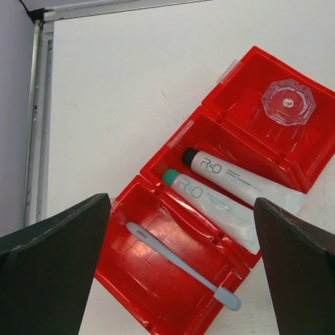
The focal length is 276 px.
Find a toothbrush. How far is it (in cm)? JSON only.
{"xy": [177, 262], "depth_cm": 34.5}
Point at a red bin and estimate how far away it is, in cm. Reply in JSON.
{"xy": [142, 293], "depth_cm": 34.5}
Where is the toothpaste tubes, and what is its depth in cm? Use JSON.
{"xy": [237, 183], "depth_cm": 35.3}
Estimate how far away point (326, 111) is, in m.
0.37
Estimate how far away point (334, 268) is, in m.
0.07
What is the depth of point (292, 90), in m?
0.34
